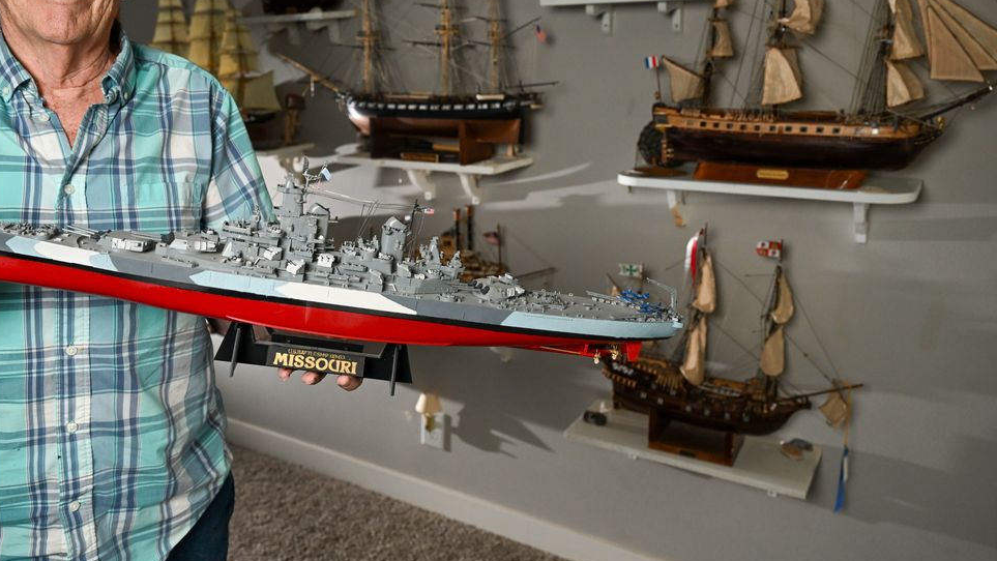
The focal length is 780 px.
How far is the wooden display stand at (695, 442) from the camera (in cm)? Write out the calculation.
Edge pixels: (647, 425), (739, 452)
Real size ≈ 37.1 cm
Apparent size = √((739 − 647)² + (452 − 425)²) = 96 px
Distance from the camera = focal length × real size / apparent size = 780 × 37.1 / 96 = 301.4 cm
